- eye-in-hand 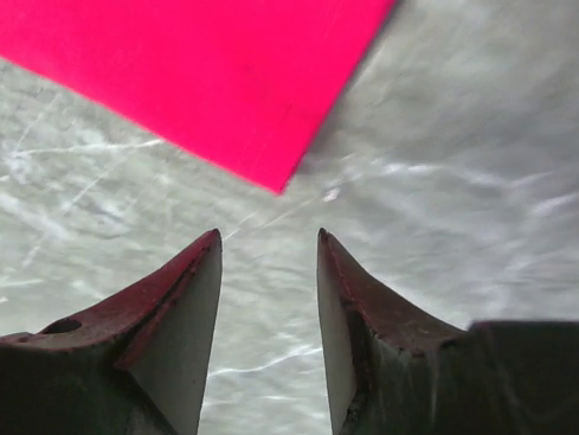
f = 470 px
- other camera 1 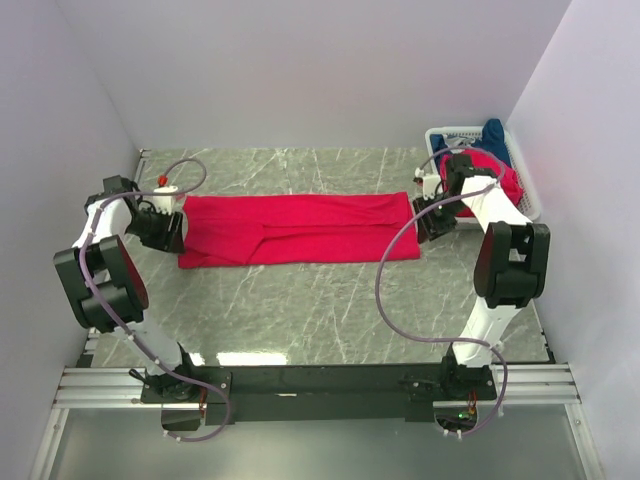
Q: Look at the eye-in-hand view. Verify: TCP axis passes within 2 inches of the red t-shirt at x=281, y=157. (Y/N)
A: Y
